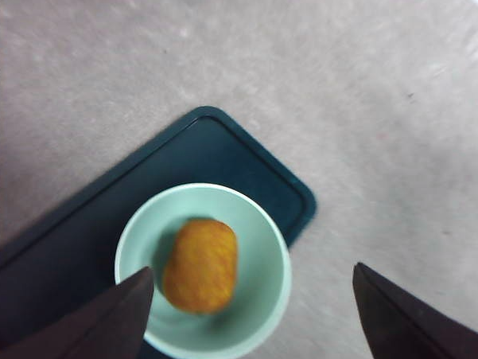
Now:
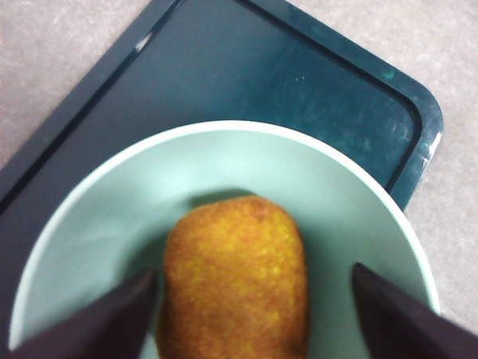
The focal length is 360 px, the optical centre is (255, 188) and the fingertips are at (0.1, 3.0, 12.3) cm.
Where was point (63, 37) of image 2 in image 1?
[128, 125]
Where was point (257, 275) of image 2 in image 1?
[217, 250]
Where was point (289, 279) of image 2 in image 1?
[230, 255]
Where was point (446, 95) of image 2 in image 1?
[322, 196]
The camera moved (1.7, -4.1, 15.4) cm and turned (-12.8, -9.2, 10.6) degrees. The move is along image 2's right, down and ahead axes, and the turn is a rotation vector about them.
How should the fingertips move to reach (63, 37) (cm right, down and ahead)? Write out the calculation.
In image 1: (128, 125)
Lens distortion: small
With the camera's turn undone = (128, 125) rotated by (12.8, 9.2, -10.6) degrees = (168, 63)
Parallax in x = 168 - 63 = 105 px
Pixels from centre = 168 - 255 = -87 px
Depth = (focal length * move right - pixels from centre * move ahead) / parallax = (360 * 1.7 - (-87) * 15.4) / 105 = (612 - (-1339.8)) / 105 = 1951.8 / 105 = 18.6 cm
Right of the camera = (x - centre x) * depth / focal length = (63 - 255) * 18.6 / 360 = -9.9 cm
Down from the camera = (y - centre y) * depth / focal length = (37 - 188) * 18.6 / 360 = -7.8 cm
From the fingertips = (right, down, depth) - fingertips = (-9.9, -7.8, 18.6) - (0.1, 3.0, 12.3) = (-10.0, -10.8, 6.3) cm
Would the fingertips close on that exact spot? no
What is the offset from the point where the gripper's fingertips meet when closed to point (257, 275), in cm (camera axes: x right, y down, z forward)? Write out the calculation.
In image 1: (217, 250)
Lens distortion: small
With the camera's turn undone = (217, 250) rotated by (12.8, 9.2, -10.6) degrees = (279, 170)
Parallax in y = 170 - 275 = -105 px
Pixels from centre = 170 - 188 = -18 px
Depth = (focal length * move down - pixels from centre * move ahead) / parallax = (360 * (-4.1) - (-18) * 15.4) / (-105) = (-1476 - (-277.2)) / (-105) = -1198.8 / (-105) = 11.4 cm
Right of the camera = (x - centre x) * depth / focal length = (257 - 255) * 11.4 / 360 = 0.1 cm
Down from the camera = (y - centre y) * depth / focal length = (275 - 188) * 11.4 / 360 = 2.8 cm
From the fingertips = (right, down, depth) - fingertips = (0.1, 2.8, 11.4) - (0.1, 3.0, 12.3) = (0.0, -0.2, -0.9) cm
Would the fingertips close on that exact spot? yes
